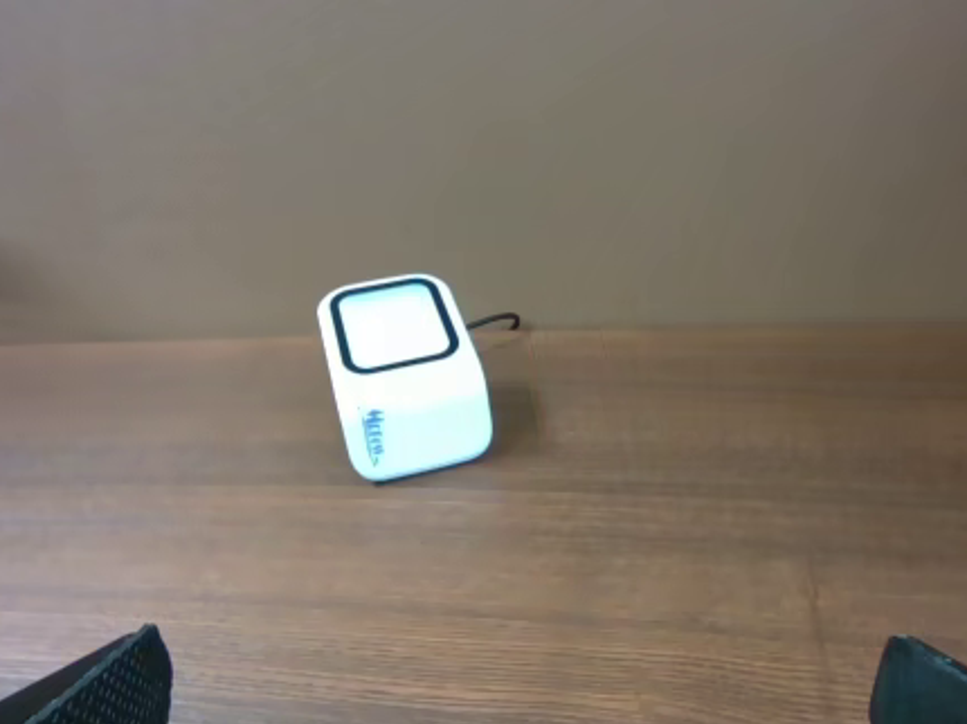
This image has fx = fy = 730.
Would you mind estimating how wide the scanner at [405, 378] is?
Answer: The true width of the scanner at [405, 378] is 0.087 m.
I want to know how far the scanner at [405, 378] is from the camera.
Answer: In this image, the depth of the scanner at [405, 378] is roughly 0.429 m.
